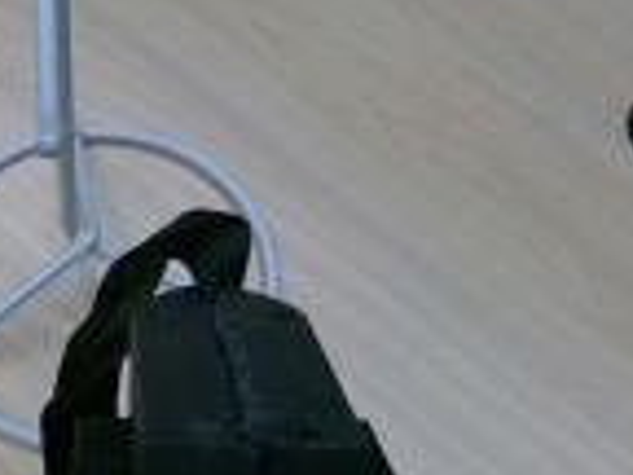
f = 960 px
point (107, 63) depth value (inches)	16
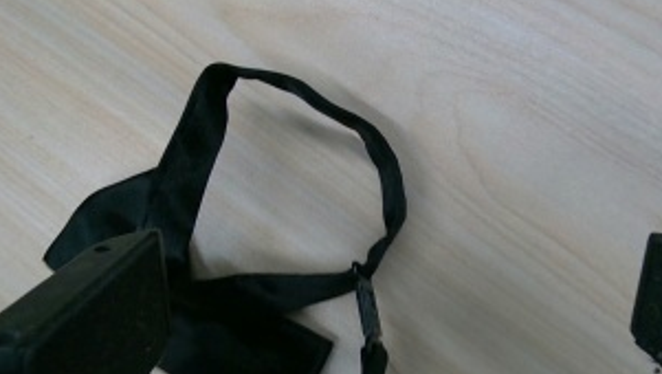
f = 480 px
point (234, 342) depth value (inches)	6
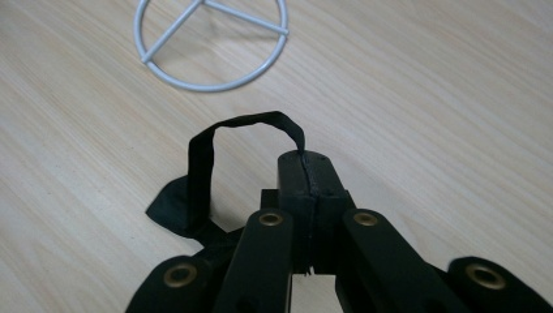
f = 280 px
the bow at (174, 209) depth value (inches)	8
